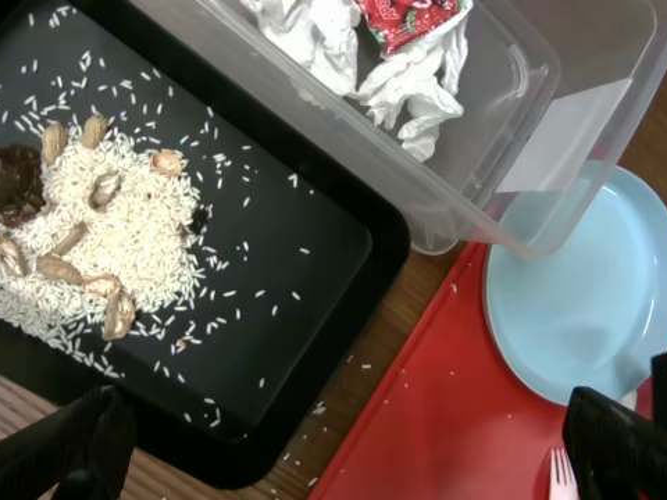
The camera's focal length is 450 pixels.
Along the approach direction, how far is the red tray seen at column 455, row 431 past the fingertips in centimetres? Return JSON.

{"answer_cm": 16.5}

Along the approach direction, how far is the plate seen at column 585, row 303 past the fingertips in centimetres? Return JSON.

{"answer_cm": 23.0}

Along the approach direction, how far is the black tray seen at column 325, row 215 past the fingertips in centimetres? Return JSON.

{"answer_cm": 20.7}

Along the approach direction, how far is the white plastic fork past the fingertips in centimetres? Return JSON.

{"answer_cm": 16.4}

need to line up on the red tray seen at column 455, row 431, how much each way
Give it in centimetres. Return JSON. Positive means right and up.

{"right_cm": 7.7, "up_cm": -18.8}

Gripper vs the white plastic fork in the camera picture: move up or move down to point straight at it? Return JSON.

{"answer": "down"}

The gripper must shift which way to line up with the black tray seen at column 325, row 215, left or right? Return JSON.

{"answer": "left"}

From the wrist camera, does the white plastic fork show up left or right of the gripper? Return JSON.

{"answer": "right"}

